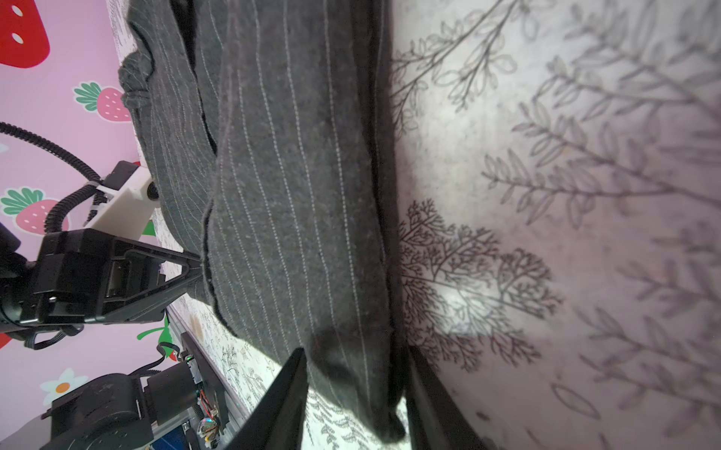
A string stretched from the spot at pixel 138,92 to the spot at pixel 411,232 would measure 247 mm.
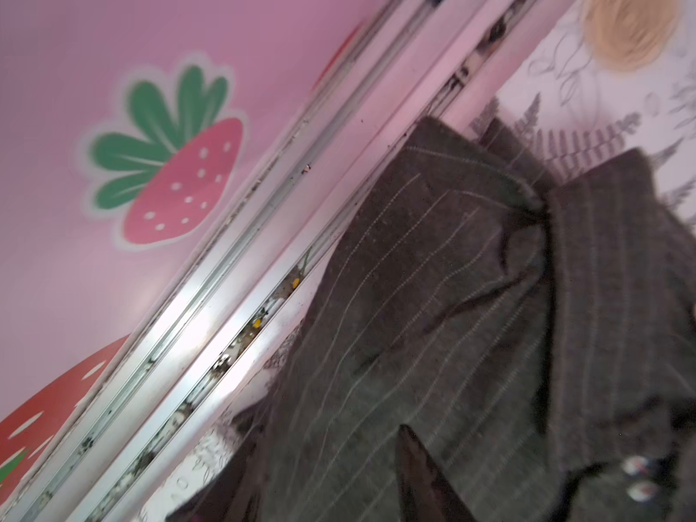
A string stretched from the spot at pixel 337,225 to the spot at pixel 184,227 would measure 76 mm.
